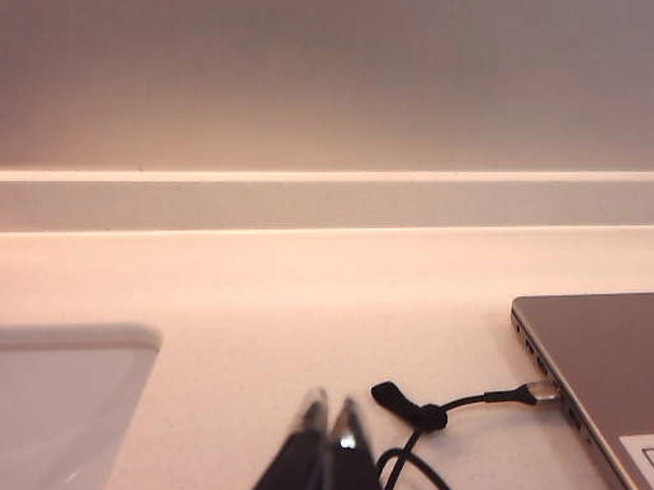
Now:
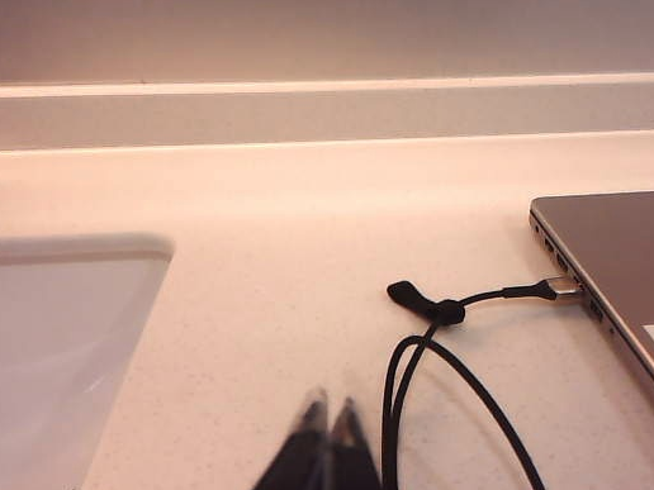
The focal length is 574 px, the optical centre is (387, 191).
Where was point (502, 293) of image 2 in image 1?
[484, 397]
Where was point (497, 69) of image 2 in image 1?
[481, 164]
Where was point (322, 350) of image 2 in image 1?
hidden
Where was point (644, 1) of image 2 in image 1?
[618, 107]
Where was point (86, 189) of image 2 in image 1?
[77, 274]
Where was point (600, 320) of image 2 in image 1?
[578, 428]
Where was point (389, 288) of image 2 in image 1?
[373, 389]
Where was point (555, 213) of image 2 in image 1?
[536, 314]
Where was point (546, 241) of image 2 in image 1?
[527, 342]
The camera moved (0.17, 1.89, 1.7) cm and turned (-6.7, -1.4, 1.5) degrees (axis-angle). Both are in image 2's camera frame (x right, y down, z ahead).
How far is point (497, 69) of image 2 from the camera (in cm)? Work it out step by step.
In image 1: (481, 164)
Lens distortion: small
Without the rotation = (481, 164) rotated by (6.7, 1.4, -1.5) degrees = (495, 93)
Shift in y = 93 − 69 = 24 px
Pixels from centre = 93 − 191 = -98 px
Depth = (focal length × move down − pixels from centre × move ahead) ÷ shift = (574 × 1.89 − (-98) × 1.7) ÷ 24 = (1084.86 − (-166.6)) ÷ 24 = 1251.46 ÷ 24 = 52.1 cm
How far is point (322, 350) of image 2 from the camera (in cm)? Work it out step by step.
In image 1: hidden, so can't triangulate
Depth by eye ≈ 27.8 cm
